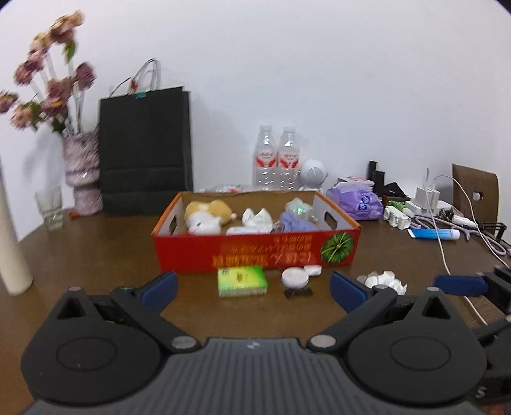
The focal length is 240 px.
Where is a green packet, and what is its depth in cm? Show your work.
Pixel: (236, 281)
Endpoints: (218, 282), (266, 279)
Apparent span = sqrt((266 - 218)^2 + (282 - 279)^2) = 48 px
Real span: about 6.6 cm
Distance from the camera = focal length * real span / apparent span = 240 * 6.6 / 48 = 33.0 cm
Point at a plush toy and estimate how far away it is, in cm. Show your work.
Pixel: (219, 209)
Endpoints: (185, 209), (235, 213)
Apparent span = sqrt((235 - 185)^2 + (213 - 209)^2) = 50 px
Real span: about 10.9 cm
Distance from the camera = focal length * real span / apparent span = 240 * 10.9 / 50 = 52.3 cm
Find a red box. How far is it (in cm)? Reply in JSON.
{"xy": [329, 247], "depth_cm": 36.1}
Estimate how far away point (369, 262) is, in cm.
39.1
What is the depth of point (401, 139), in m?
0.701
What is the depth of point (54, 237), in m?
0.431
